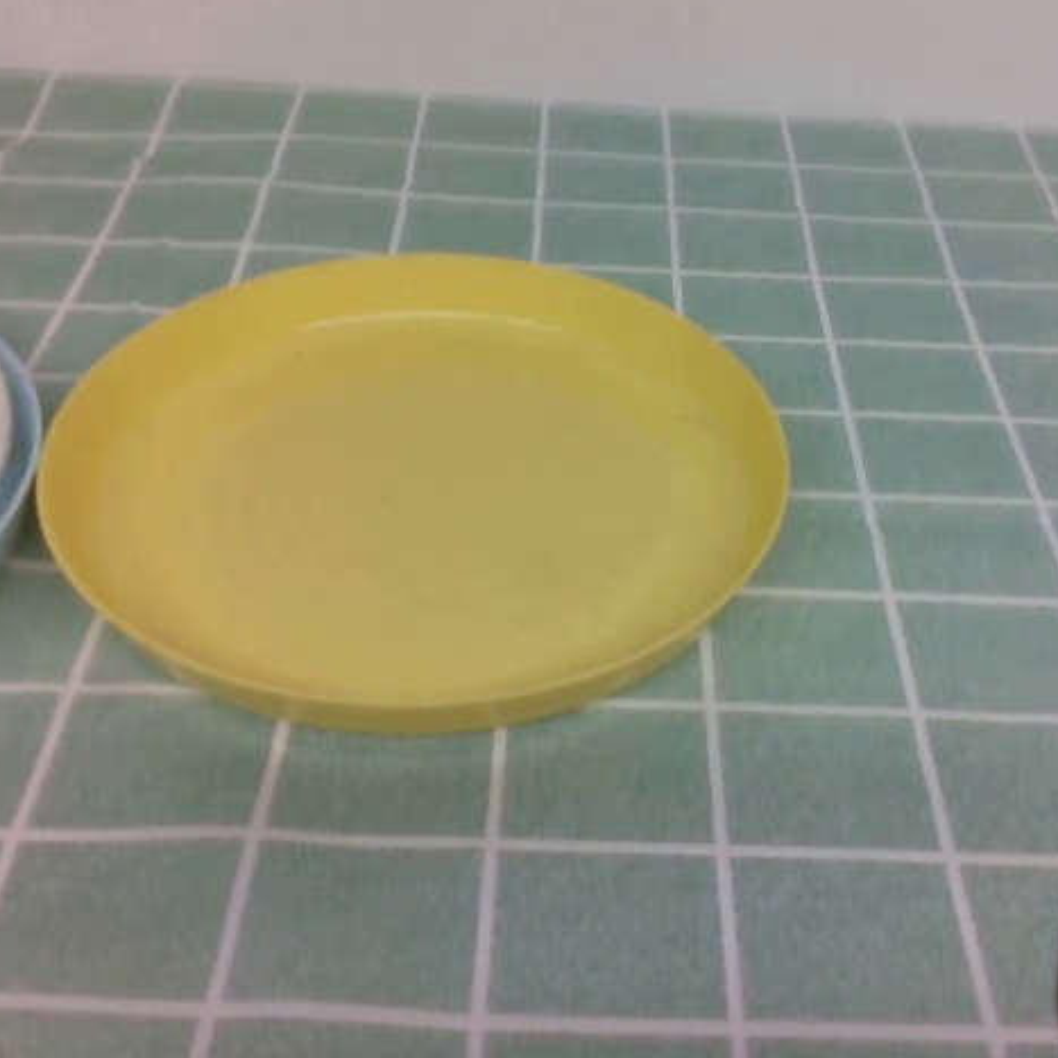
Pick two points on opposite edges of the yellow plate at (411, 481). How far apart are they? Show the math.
True size ≈ 19.3 cm
Edge pixels: (39, 495), (787, 495)
Size in pixels = 787 − 39 = 748 px
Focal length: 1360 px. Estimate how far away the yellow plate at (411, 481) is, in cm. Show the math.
Depth = focal length × true size / size in pixels = 1360 × 19.3 / 748 = 35.1 cm
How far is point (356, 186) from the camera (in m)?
0.511
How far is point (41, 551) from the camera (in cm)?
35.6
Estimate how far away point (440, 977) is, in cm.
27.6
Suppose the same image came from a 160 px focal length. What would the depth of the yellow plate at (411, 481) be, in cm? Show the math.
Depth = focal length × true size / size in pixels = 160 × 19.3 / 748 = 4.1 cm
